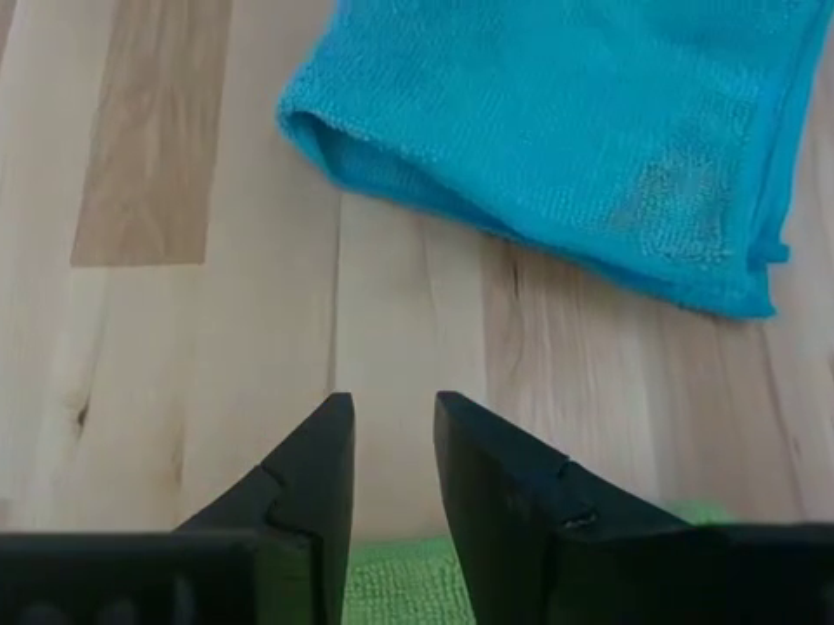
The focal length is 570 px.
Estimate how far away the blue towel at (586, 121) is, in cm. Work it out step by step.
Actual size ≈ 15.1 cm
Edges: (299, 69), (795, 160)
Size in pixels = √((795 − 299)² + (160 − 69)²) = 504 px
Distance = focal length × actual size / size in pixels = 570 × 15.1 / 504 = 17.1 cm
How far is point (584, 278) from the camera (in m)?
0.166
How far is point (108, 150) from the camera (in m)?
0.197
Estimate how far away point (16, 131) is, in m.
0.204
